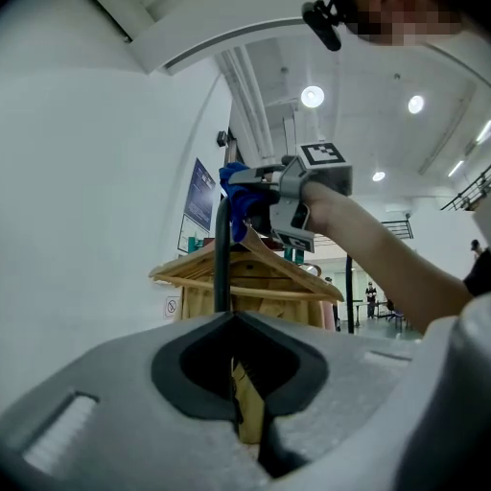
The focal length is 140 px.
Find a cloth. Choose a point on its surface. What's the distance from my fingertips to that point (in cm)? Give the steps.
Where the fingertips would meet: at (245, 310), depth ≈ 11.0 cm
Cloth: at (242, 198), depth ≈ 22.4 cm
Forward = object depth − fingertip depth = 22.4 − 11.0 = 11.4 cm
Right of the fingertips ≈ 0.3 cm
Down from the fingertips ≈ -12.5 cm
Distance = √(forward² + right² + down²) = √(11.4² + 0.3² + (-12.5)²) = 16.9 cm
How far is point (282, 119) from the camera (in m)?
3.149
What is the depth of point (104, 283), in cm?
39.0
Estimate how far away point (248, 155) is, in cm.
340.4
